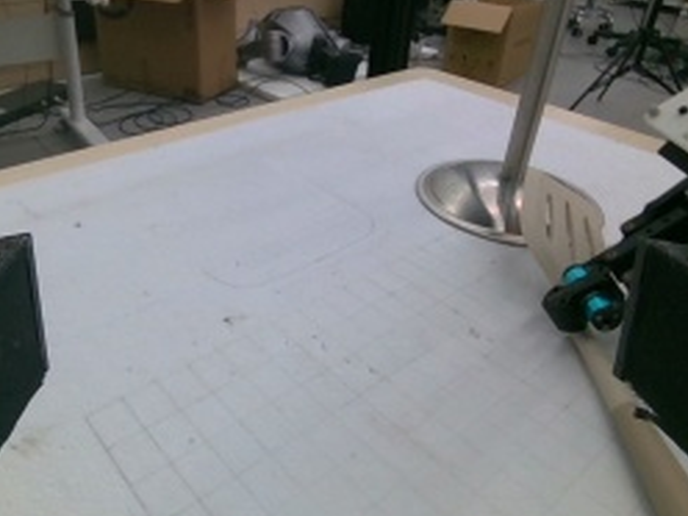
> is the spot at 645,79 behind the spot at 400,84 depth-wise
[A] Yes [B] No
A
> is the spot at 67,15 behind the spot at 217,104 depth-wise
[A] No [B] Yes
A
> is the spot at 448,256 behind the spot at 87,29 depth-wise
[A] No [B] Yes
A
